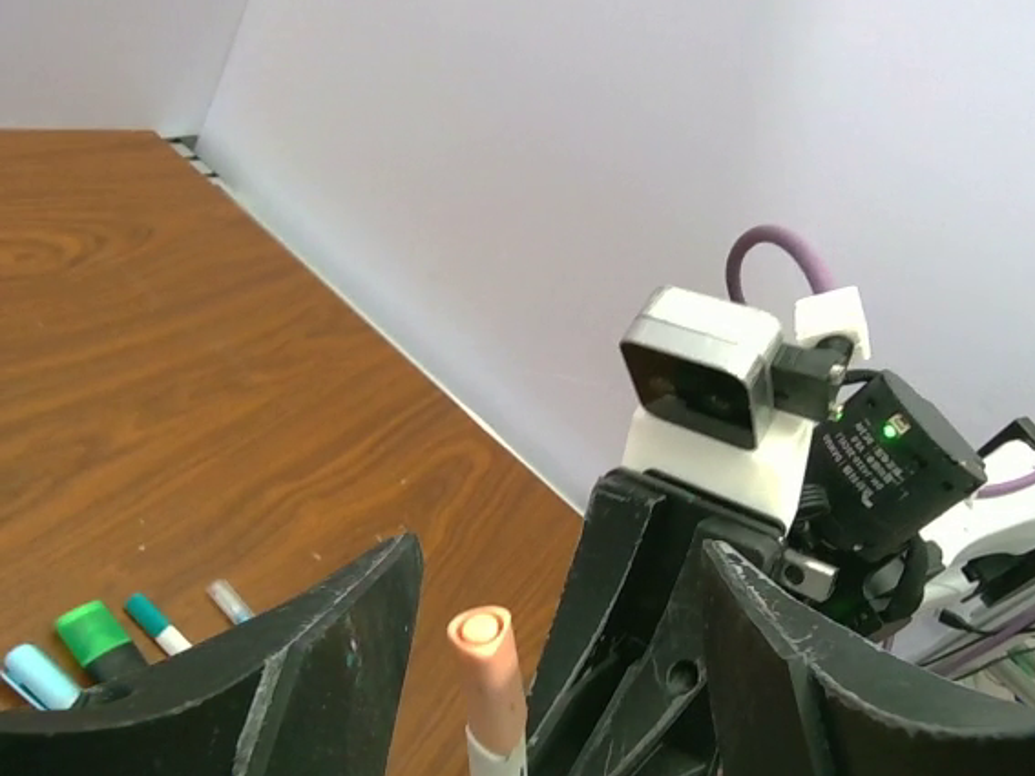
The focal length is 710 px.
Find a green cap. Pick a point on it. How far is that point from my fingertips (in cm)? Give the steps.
Where the fingertips would meet: pixel (556, 556), depth ≈ 14.8 cm
Green cap: pixel (92, 632), depth ≈ 40.5 cm
Ahead = object depth - fingertip depth = 40.5 - 14.8 = 25.7 cm
Right of the fingertips ≈ -28.2 cm
Down from the fingertips ≈ 8.7 cm
Total distance = sqrt(ahead^2 + right^2 + down^2) = sqrt(25.7^2 + (-28.2)^2 + 8.7^2) = 39.1 cm
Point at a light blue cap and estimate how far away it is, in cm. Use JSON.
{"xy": [30, 671], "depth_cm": 37.3}
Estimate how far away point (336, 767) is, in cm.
10.0
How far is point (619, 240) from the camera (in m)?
0.731
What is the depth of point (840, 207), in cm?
65.3
